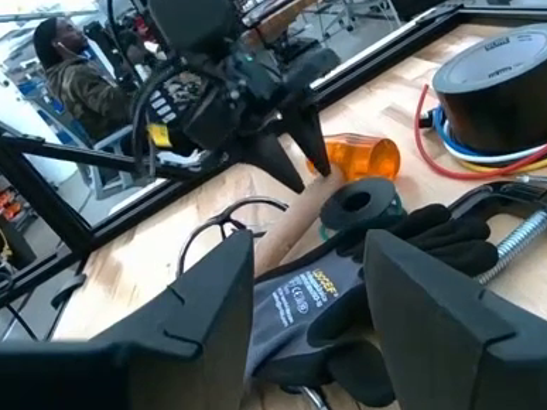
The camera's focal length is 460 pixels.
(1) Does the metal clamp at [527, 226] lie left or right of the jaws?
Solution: right
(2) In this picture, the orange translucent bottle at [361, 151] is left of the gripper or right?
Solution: right
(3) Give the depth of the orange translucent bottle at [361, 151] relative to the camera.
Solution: 44.9 cm
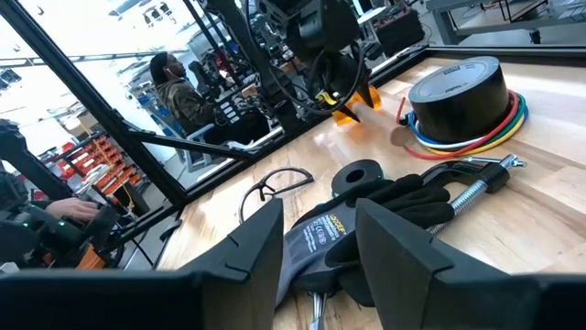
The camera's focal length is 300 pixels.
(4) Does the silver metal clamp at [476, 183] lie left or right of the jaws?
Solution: right
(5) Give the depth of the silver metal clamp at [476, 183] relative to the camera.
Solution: 28.7 cm
